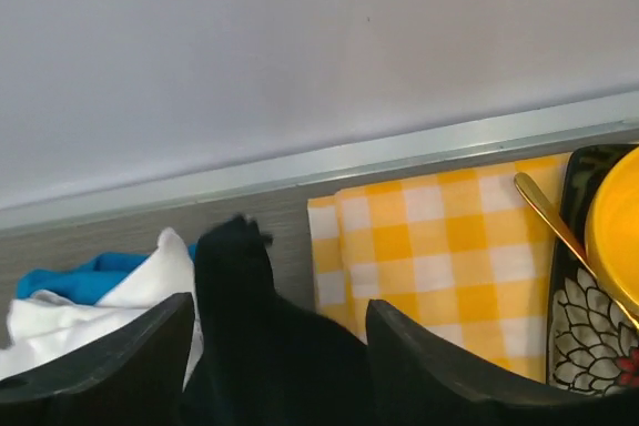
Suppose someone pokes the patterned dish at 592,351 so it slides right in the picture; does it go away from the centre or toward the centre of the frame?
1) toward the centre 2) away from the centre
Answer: 2)
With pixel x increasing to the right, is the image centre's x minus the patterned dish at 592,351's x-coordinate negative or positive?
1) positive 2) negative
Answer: 2)
